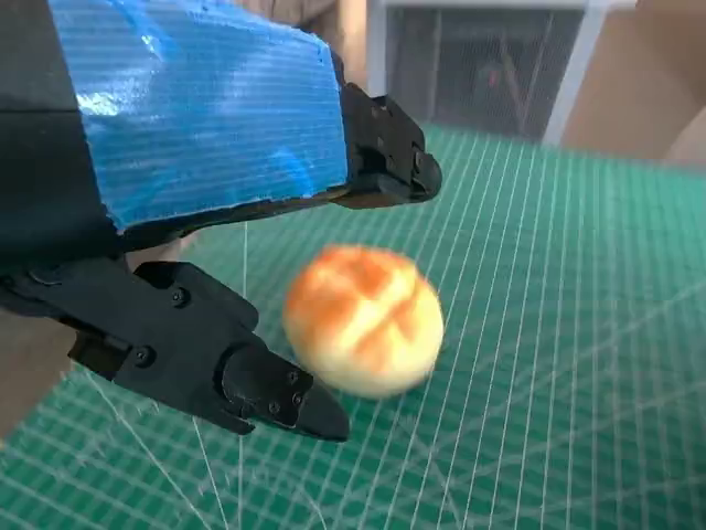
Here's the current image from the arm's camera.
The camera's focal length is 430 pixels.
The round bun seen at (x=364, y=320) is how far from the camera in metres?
0.193
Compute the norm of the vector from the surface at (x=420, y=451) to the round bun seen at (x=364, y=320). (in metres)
0.064
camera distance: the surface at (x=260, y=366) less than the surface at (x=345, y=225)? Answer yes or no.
yes
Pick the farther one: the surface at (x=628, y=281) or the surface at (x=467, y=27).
surface at (x=467, y=27)
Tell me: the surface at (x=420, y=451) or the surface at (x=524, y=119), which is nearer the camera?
surface at (x=420, y=451)
